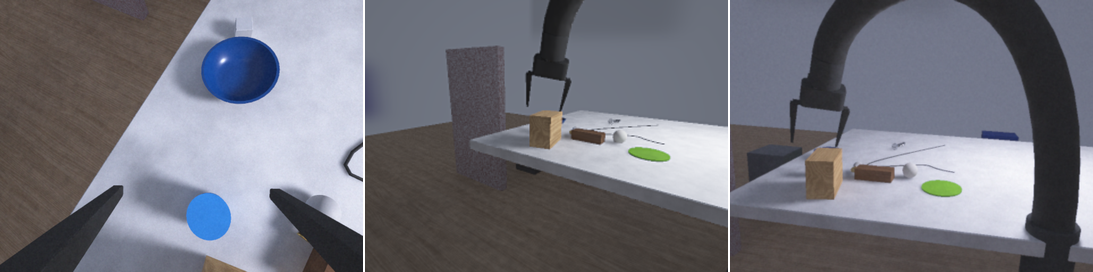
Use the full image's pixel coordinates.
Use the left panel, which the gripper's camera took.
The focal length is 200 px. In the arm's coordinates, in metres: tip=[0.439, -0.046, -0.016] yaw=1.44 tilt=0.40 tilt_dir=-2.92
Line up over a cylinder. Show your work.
Cylinder: pixel (208, 216)
Where the gripper would land: (202, 190)
Error right in the image: about 0.008 m
Error up in the image: about -0.020 m
Image right, in the arm's axes = (cos(yaw), sin(yaw)) = (cos(1.44), sin(1.44)) = (0.130, 0.991)
Image up, in the arm's axes = (-sin(yaw), cos(yaw)) = (-0.991, 0.130)
Move = error right * image right + error up * image up = 0.008 * (0.130, 0.991) + (-0.020) * (-0.991, 0.130) = (0.021, 0.005) m
Goal = tip + move = (0.439, -0.046) + (0.021, 0.005) = (0.460, -0.041) m
Distance to move = sqrt(0.021^2 + 0.005^2) = 0.022 m
Lined up already (within 0.02 m)? 0.022 >= 0.02, so no
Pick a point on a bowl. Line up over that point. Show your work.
Bowl: pixel (240, 69)
Where the gripper would land: (202, 190)
Error right in the image: about 0.046 m
Error up in the image: about 0.139 m
Image right, in the arm's axes = (cos(yaw), sin(yaw)) = (cos(1.44), sin(1.44)) = (0.130, 0.991)
Image up, in the arm's axes = (-sin(yaw), cos(yaw)) = (-0.991, 0.130)
Move = error right * image right + error up * image up = 0.046 * (0.130, 0.991) + 0.139 * (-0.991, 0.130) = (-0.132, 0.064) m
Goal = tip + move = (0.439, -0.046) + (-0.132, 0.064) = (0.307, 0.018) m
Distance to move = sqrt((-0.132)^2 + 0.064^2) = 0.147 m
Lined up already (within 0.02 m)? 0.147 >= 0.02, so no
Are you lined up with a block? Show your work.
Block: pixel (243, 27)
Where the gripper would land: (202, 190)
Error right in the image: about 0.050 m
Error up in the image: about 0.184 m
Image right, in the arm's axes = (cos(yaw), sin(yaw)) = (cos(1.44), sin(1.44)) = (0.130, 0.991)
Image up, in the arm's axes = (-sin(yaw), cos(yaw)) = (-0.991, 0.130)
Move = error right * image right + error up * image up = 0.050 * (0.130, 0.991) + 0.184 * (-0.991, 0.130) = (-0.176, 0.073) m
Goal = tip + move = (0.439, -0.046) + (-0.176, 0.073) = (0.263, 0.027) m
Distance to move = sqrt((-0.176)^2 + 0.073^2) = 0.191 m
Lined up (within 0.02 m)? 0.191 >= 0.02, so no
